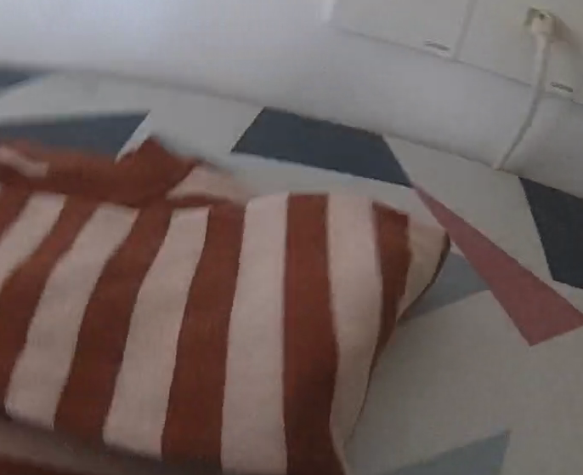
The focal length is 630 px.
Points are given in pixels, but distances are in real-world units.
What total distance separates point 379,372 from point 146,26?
30.4cm

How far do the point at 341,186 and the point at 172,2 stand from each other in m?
0.18

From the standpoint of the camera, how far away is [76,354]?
210 millimetres

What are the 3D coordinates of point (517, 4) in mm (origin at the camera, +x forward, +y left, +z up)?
(375, -142, 155)

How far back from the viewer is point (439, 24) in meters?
0.39

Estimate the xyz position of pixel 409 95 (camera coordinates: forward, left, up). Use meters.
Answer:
(0.422, -0.078, 0.098)

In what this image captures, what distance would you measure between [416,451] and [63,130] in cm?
27.2

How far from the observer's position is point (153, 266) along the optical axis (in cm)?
24.8

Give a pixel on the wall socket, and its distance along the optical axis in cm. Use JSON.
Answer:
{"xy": [537, 61], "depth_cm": 38.2}

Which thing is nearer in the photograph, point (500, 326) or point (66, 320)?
point (66, 320)

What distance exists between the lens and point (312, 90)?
0.43m

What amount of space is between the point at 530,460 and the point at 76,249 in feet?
0.66

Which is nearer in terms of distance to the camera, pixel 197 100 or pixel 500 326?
pixel 500 326

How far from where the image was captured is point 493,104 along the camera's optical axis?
0.41 meters

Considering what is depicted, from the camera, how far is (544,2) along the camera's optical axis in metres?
0.37

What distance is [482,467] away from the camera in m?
0.22

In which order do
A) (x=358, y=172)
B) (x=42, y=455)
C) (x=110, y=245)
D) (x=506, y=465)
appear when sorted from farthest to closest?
1. (x=358, y=172)
2. (x=110, y=245)
3. (x=506, y=465)
4. (x=42, y=455)

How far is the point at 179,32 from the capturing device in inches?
16.73
